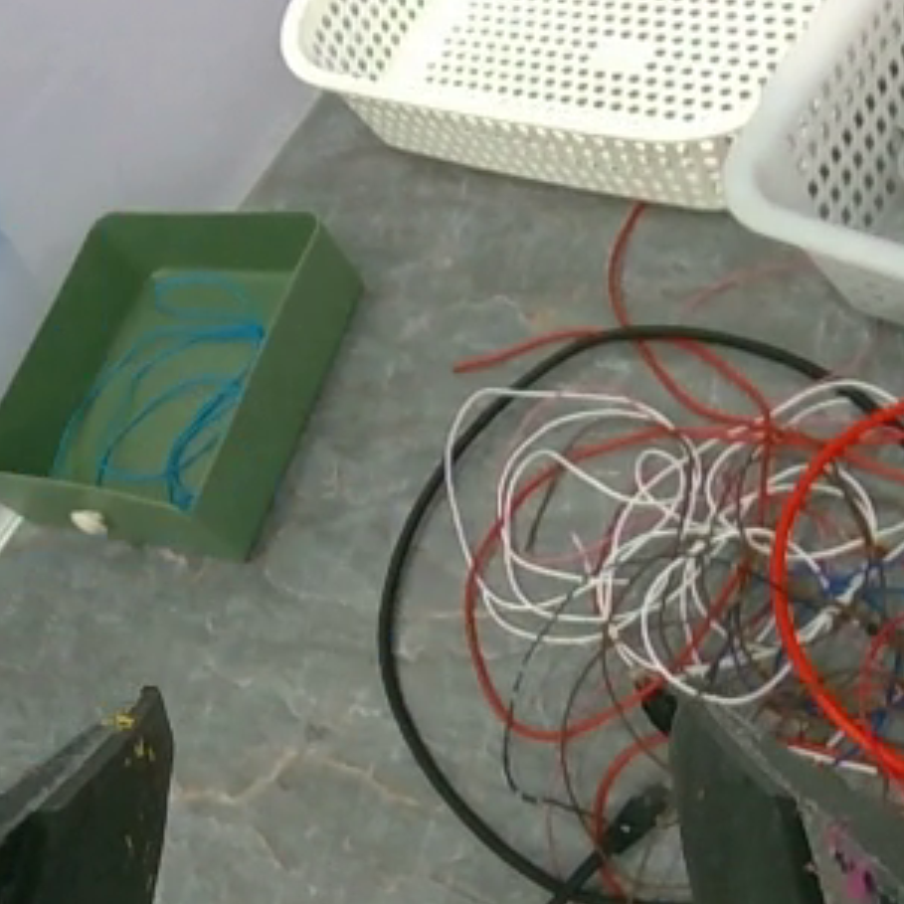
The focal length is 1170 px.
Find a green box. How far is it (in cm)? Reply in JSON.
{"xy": [299, 281], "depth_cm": 64.0}
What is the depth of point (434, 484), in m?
0.61
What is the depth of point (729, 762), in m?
0.12
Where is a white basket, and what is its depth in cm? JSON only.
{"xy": [550, 13], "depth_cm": 73.1}
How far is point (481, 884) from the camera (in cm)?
51.0
